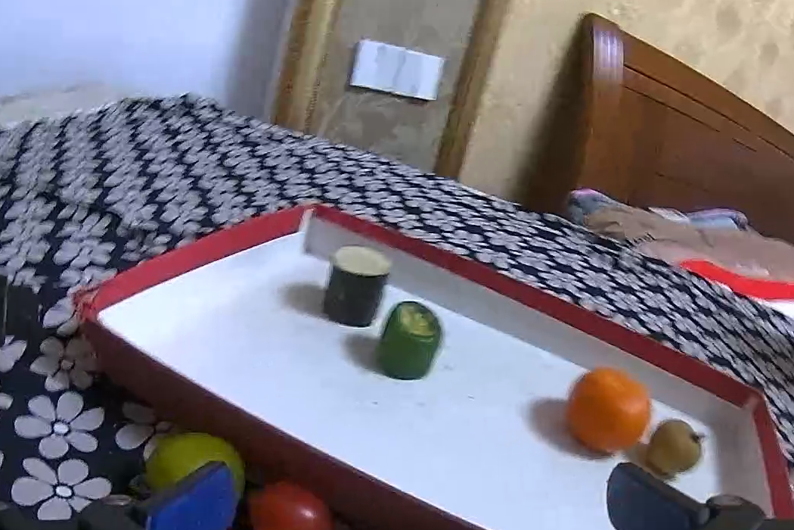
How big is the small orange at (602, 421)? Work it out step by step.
True size ~ 4.0 cm
Edges: (589, 448), (626, 374)
Apparent size = sqrt((626 - 589)**2 + (448 - 374)**2) = 83 px
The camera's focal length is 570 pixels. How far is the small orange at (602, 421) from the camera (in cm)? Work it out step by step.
Depth = focal length * true size / apparent size = 570 * 4.0 / 83 = 27.5 cm
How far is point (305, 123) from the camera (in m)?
0.973
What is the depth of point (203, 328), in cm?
27.1
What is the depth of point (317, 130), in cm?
100.4
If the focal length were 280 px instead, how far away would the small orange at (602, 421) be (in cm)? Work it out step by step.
Depth = focal length * true size / apparent size = 280 * 4.0 / 83 = 13.5 cm
